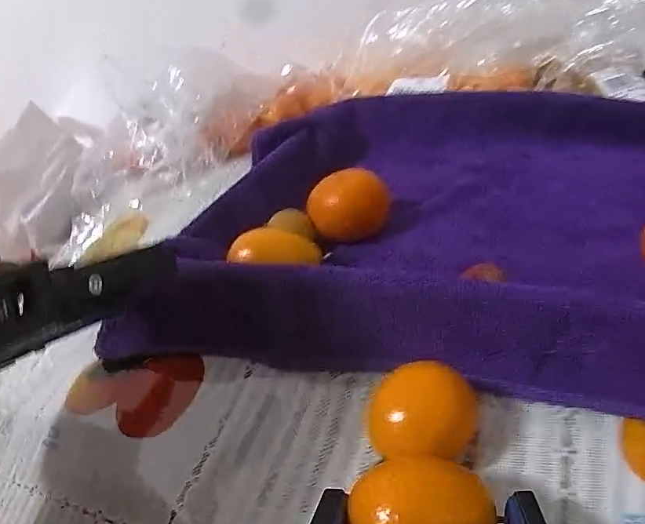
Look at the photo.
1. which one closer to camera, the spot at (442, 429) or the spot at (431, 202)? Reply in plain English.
Of the spot at (442, 429) and the spot at (431, 202), nearest the camera position is the spot at (442, 429).
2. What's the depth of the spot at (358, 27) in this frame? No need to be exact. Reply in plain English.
The scene depth at the spot at (358, 27) is 43 cm.
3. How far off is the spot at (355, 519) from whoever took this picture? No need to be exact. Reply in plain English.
The spot at (355, 519) sits 10 cm from the camera.
